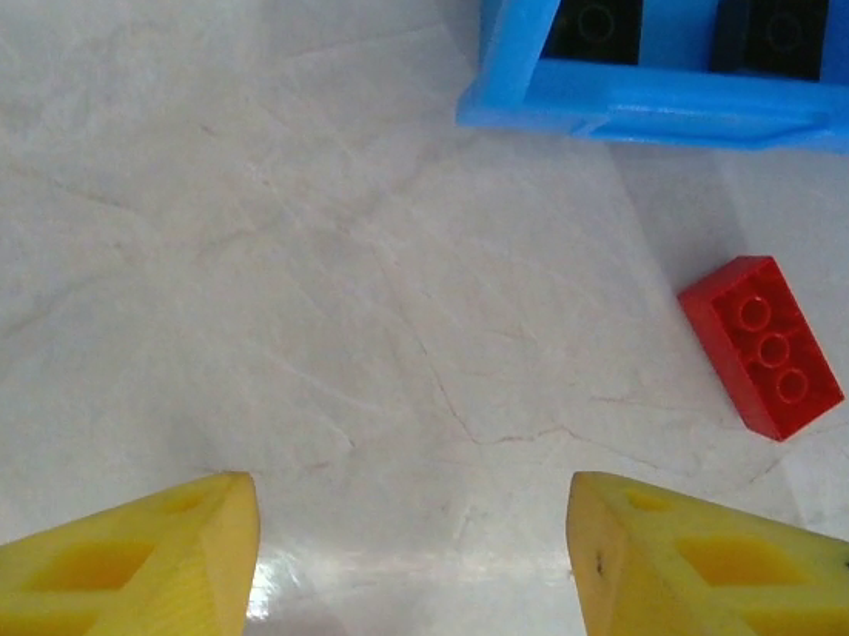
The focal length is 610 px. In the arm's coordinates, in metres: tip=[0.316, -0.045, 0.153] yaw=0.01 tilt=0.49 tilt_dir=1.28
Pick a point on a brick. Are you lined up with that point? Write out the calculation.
Brick: at (760, 347)
Where the gripper would land: (353, 373)
Gap right in the picture ≈ 0.150 m
Gap up in the picture ≈ 0.009 m
Picture right, in the arm's axes = (cos(yaw), sin(yaw)) = (cos(0.01), sin(0.01)) = (1.000, 0.010)
Picture up, in the arm's axes = (-sin(yaw), cos(yaw)) = (-0.010, 1.000)
Move = gap right · picture right + gap up · picture up = 0.150 · (1.000, 0.010) + 0.009 · (-0.010, 1.000) = (0.150, 0.010) m
New position = tip + move = (0.316, -0.045) + (0.150, 0.010) = (0.466, -0.035) m
Distance to move = √(0.150² + 0.010²) = 0.150 m
Lined up (within 0.02 m)? 0.150 ≥ 0.02, so no
